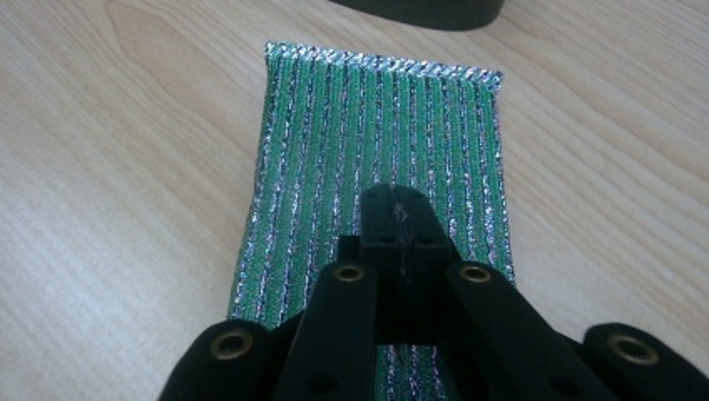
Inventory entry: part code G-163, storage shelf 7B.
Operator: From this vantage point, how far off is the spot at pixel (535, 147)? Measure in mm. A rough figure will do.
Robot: 151
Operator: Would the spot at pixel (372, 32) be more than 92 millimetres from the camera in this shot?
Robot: Yes
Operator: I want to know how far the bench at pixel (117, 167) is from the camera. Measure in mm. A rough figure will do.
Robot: 128
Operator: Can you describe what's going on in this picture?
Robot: A black gripper with brass-coloured rings at its joints reaches over a green, silver-striped scouring pad. The pad lies flat on a pale wood-grain surface, and the base of a dark, rounded object shows at the top edge.
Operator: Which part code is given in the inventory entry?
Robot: The part code is G-163.
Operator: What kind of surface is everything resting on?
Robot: A light wood-grain tabletop
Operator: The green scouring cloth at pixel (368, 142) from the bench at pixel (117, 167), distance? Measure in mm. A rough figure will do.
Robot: 91
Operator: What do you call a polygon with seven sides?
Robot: A polygon with seven sides is called a heptagon.
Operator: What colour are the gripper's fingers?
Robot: The gripper's fingers are black.
